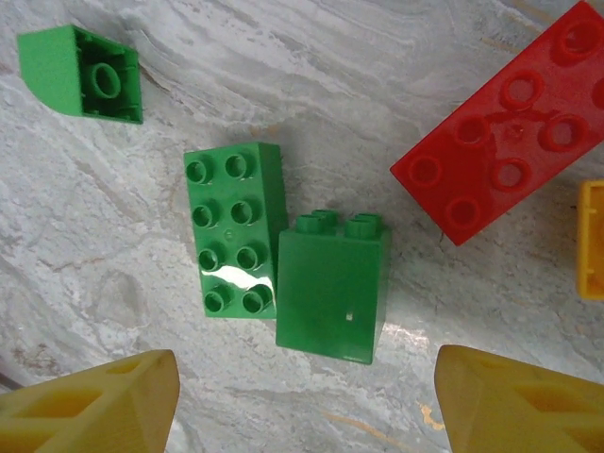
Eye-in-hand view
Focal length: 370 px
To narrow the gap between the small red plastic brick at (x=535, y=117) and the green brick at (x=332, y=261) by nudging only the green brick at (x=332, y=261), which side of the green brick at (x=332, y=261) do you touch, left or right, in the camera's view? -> left
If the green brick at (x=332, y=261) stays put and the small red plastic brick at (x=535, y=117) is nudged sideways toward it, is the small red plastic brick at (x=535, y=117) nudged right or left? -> left
